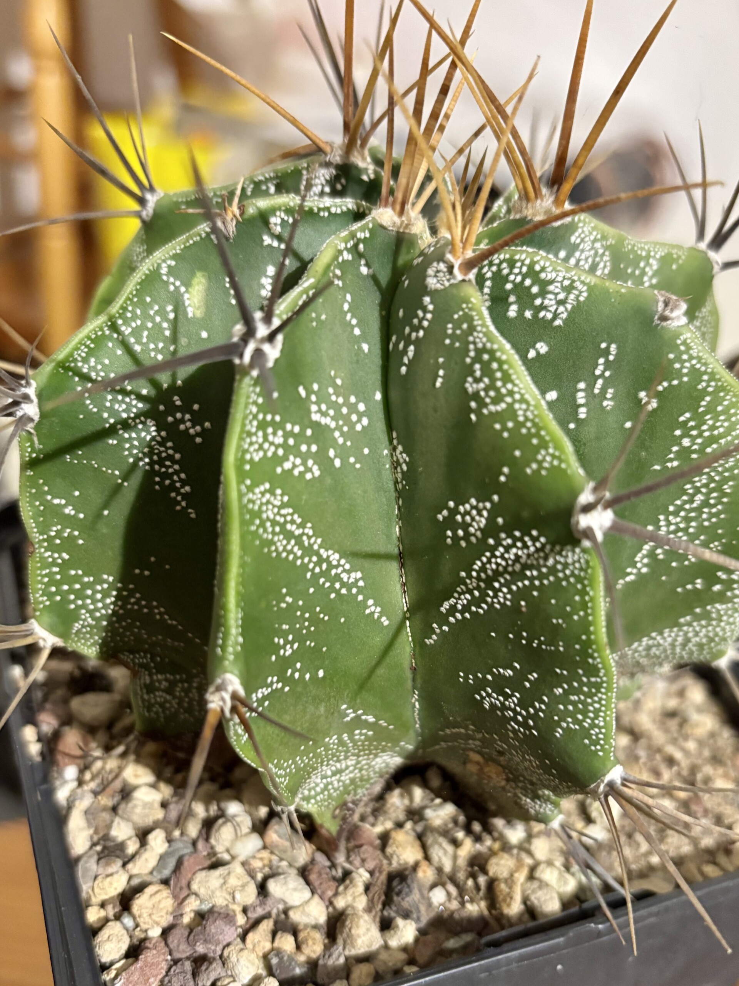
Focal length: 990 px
For this image, determine the depth of the green cactus body near (x=319, y=539). Answer in centimetres.
=> The depth at the green cactus body near (x=319, y=539) is 11.9 centimeters.
I want to know how far the spot at pixel (x=574, y=699) is from the camera. Answer in centimetres.
=> In this image, the depth of the spot at pixel (x=574, y=699) is roughly 12.1 centimeters.
Depth estimate for the spot at pixel (x=352, y=478), please. Answer in centimetres.
=> From the viewpoint of this photo, the spot at pixel (x=352, y=478) is 12.1 centimeters away.
What is the distance between the camera and the white woolly areole near (x=591, y=516) (centimetres)?
=> Measured from the camera, the white woolly areole near (x=591, y=516) is 10.6 centimeters away.
Estimate the camera's range to the spot at pixel (x=594, y=637). Answer in centimetres.
=> The depth at the spot at pixel (x=594, y=637) is 11.5 centimeters.
